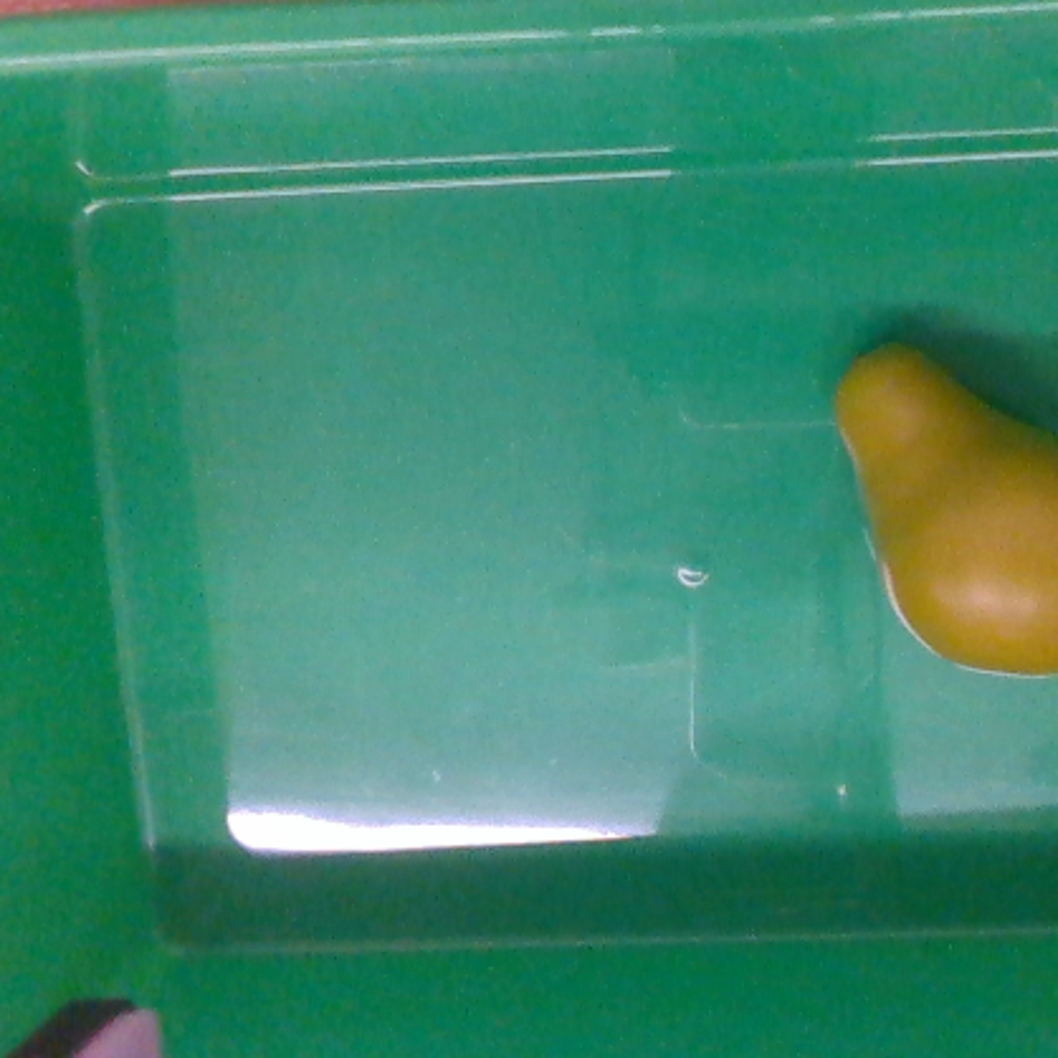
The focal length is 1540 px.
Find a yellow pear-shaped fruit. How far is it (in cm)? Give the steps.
Position in the image: (1003, 537)
Endpoints: (906, 620), (1026, 427)
Span in the image = sqrt((1026 - 906)^2 + (620 - 427)^2) = 227 px
True span ≈ 5.9 cm
Depth = focal length * true span / span in the image = 1540 * 5.9 / 227 = 40.0 cm
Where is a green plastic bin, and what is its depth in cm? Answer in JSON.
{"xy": [378, 634], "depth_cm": 46.2}
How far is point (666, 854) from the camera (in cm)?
47.0
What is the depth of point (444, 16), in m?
0.302
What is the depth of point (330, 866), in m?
0.474
